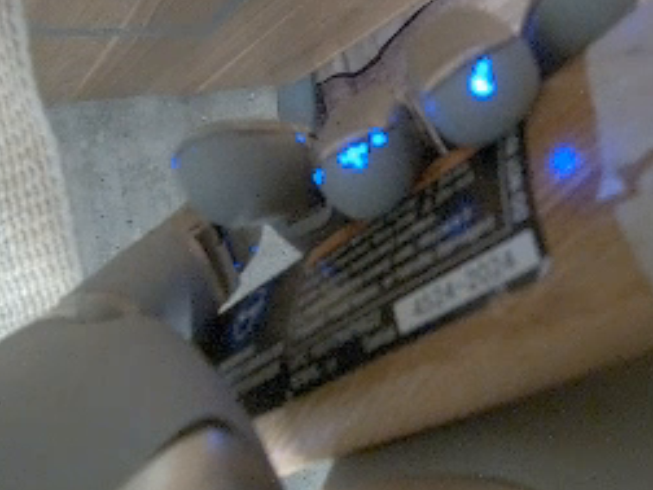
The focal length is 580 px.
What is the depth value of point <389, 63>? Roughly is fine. 0.83 meters.
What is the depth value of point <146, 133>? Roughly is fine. 0.85 meters.
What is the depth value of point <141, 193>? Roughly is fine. 0.83 meters.
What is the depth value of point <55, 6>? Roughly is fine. 0.52 meters.
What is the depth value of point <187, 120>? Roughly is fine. 0.88 meters.
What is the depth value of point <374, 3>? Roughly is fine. 0.69 meters.
